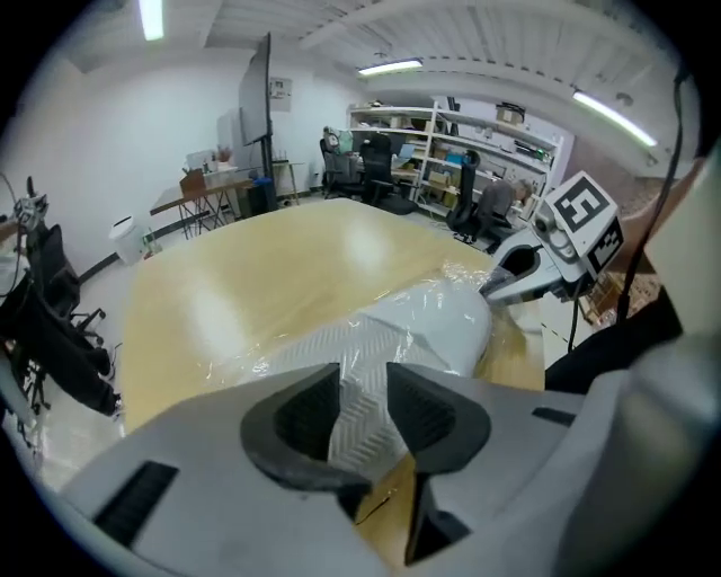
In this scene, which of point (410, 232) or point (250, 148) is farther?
point (250, 148)

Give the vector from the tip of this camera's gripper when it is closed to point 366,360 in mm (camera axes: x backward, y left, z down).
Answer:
(-12, 4, 5)

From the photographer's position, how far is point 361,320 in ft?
0.550

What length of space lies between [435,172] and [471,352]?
316.0 cm

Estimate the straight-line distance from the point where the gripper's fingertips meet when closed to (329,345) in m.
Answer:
0.050

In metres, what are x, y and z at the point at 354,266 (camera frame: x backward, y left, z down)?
(-0.253, 0.012, -0.024)

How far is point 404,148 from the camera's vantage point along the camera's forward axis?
228.3 cm

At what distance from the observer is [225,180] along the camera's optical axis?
889 mm

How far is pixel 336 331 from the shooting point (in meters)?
0.156

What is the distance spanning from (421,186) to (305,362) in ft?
12.027

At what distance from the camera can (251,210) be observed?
1899mm

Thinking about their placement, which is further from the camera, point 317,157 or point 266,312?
point 317,157

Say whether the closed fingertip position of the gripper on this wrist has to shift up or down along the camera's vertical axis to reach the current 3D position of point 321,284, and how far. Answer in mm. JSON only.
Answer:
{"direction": "up", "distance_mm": 51}

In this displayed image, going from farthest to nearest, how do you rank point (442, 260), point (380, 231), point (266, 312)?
point (380, 231), point (442, 260), point (266, 312)

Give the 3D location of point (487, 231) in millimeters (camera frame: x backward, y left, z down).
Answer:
(-1518, -1319, -537)

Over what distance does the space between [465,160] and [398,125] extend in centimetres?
246.6

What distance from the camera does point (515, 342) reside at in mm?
168

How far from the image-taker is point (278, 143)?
7.299ft

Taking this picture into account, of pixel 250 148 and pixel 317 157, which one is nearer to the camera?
pixel 250 148

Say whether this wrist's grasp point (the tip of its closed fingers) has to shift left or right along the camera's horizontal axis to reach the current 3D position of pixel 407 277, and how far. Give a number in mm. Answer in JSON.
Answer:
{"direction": "right", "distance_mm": 59}

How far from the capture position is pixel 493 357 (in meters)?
0.152

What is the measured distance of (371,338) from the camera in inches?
5.27

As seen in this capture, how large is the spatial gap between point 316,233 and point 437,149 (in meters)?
3.508

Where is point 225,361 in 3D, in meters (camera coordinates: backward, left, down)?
(-0.122, 0.124, 0.072)

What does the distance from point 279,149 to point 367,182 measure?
1.988 meters

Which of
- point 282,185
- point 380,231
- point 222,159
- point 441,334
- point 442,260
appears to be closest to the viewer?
point 441,334

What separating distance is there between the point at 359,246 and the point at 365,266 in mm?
62
